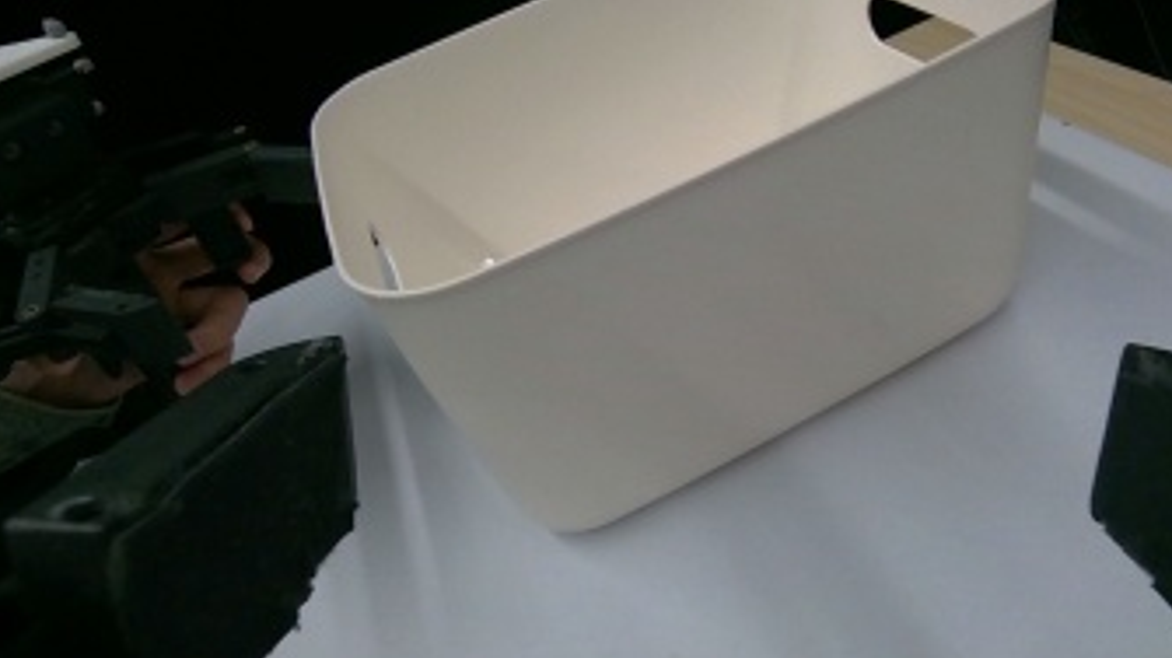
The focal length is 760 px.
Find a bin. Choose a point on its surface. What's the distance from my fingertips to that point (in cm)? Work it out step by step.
Where the fingertips would meet: pixel (706, 348), depth ≈ 11.2 cm
Bin: pixel (694, 215), depth ≈ 22.1 cm
Ahead = object depth − fingertip depth = 22.1 − 11.2 = 10.9 cm
Right of the fingertips ≈ 0.5 cm
Down from the fingertips ≈ -3.2 cm
Total distance = √(ahead² + right² + down²) = √(10.9² + 0.5² + (-3.2)²) = 11.4 cm
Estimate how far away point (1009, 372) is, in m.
0.31
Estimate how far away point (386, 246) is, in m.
0.33
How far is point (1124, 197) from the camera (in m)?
0.37
